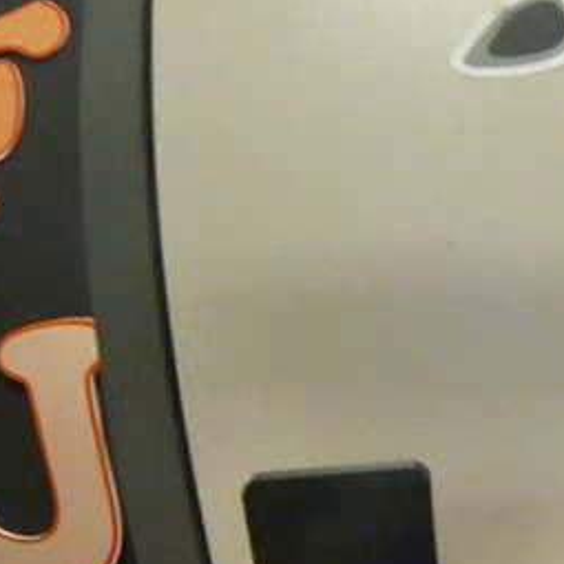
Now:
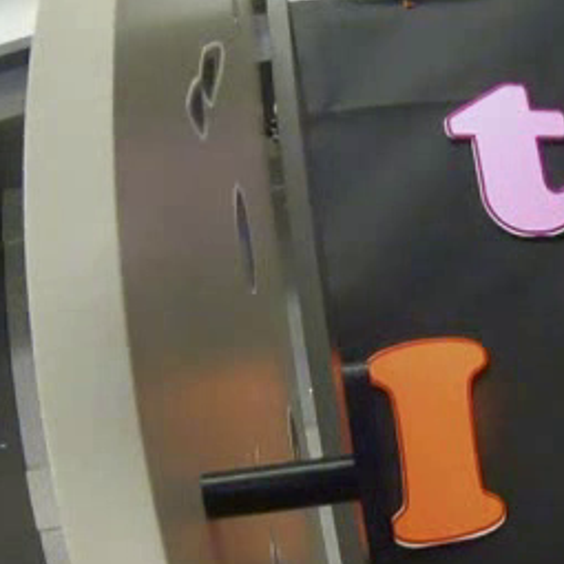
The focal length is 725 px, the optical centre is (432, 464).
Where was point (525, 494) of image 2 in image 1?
out of view
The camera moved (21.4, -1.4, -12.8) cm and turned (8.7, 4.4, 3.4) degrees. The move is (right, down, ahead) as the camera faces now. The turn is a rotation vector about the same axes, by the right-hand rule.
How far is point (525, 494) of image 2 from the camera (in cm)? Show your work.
Same point in image 1: out of view, so can't triangulate
Depth by eye ≈ 92.5 cm
